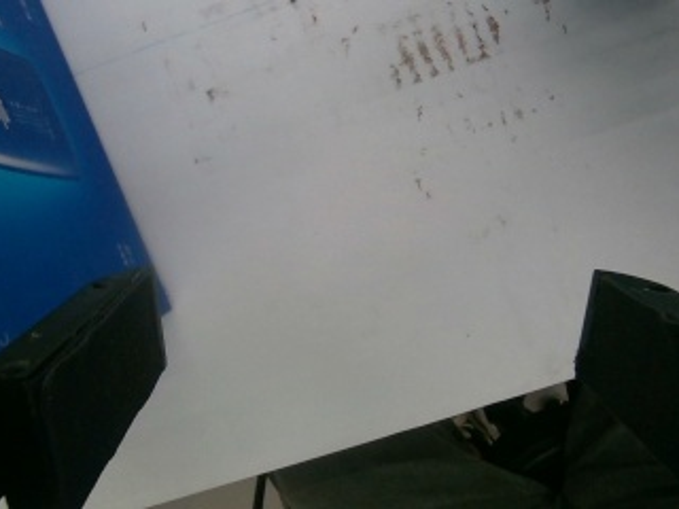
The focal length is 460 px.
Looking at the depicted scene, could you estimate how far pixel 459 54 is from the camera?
290 millimetres

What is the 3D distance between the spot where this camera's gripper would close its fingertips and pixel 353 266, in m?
0.195

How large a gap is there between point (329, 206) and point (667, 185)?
22.1 cm

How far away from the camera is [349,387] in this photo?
0.322 metres

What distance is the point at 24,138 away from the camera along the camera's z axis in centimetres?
21.2

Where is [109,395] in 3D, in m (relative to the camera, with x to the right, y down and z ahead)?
(-0.038, 0.023, 0.075)

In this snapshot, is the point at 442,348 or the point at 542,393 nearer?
the point at 442,348

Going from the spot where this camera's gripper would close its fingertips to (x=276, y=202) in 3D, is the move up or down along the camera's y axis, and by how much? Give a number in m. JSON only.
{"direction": "up", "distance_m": 0.042}

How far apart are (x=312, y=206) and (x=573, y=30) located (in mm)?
196

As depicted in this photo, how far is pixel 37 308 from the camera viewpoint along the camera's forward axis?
182mm

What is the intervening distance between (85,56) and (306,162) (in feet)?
0.508

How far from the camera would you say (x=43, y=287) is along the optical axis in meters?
0.190

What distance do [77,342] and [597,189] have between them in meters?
0.321

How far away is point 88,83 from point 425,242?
0.790ft

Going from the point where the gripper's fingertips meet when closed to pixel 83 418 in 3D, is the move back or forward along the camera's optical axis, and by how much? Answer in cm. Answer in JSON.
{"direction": "back", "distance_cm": 4.6}

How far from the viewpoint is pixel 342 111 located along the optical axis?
0.964 feet

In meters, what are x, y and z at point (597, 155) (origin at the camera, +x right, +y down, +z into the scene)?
(0.166, -0.064, 0.302)

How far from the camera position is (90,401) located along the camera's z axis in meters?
0.069

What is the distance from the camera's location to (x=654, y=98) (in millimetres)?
297

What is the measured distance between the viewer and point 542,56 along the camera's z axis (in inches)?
11.49

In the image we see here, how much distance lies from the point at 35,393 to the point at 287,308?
0.256m

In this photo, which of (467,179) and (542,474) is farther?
(542,474)

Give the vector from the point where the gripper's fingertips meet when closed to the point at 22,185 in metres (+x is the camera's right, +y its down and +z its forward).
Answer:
(-0.147, -0.038, 0.086)

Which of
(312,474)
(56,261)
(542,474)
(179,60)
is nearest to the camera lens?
(56,261)

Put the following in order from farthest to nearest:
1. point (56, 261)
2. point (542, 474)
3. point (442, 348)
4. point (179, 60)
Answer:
1. point (542, 474)
2. point (442, 348)
3. point (179, 60)
4. point (56, 261)

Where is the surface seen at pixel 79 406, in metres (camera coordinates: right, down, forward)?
(-0.038, 0.022, 0.066)

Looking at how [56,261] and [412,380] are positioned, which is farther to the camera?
[412,380]
